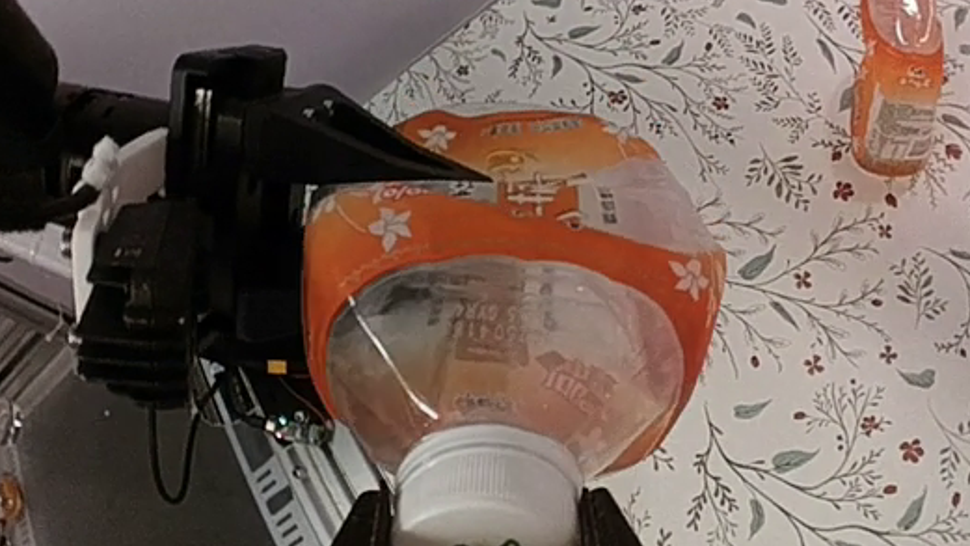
If this photo were mirrored left-to-right, would the bottle located at (898, 82) then appear to the right of the white cap located at (485, 526)? Format: JSON
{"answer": "no"}
Working up from the photo's lower edge, would the bottle located at (898, 82) be met sooner than the white cap located at (485, 526)? Format: JSON
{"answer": "no"}
If both were identical tools, which would look larger to this wrist camera, the white cap located at (485, 526) or the bottle located at (898, 82)? Format: JSON
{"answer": "the white cap"}
Is pulling the bottle located at (898, 82) to the left in the photo a way to move it away from the white cap located at (485, 526)? Format: JSON
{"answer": "no"}
If a fog effect that thickens with distance were added to this image, which of the white cap located at (485, 526) or the bottle located at (898, 82) would stay more clearly visible? Format: JSON
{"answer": "the white cap"}
